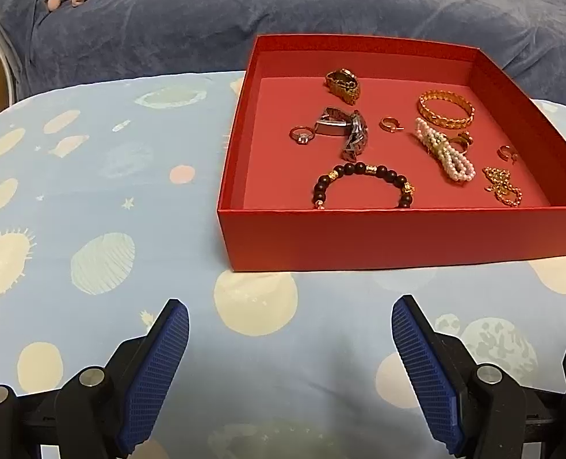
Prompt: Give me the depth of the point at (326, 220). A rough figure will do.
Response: 16 cm

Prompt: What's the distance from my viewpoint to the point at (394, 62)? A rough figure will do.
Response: 33 cm

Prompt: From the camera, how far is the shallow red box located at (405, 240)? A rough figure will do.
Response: 18 cm

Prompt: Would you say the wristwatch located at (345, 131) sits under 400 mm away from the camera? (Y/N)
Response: Y

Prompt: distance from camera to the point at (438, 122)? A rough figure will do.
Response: 29 cm

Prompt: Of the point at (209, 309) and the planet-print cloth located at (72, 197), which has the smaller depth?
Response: the point at (209, 309)

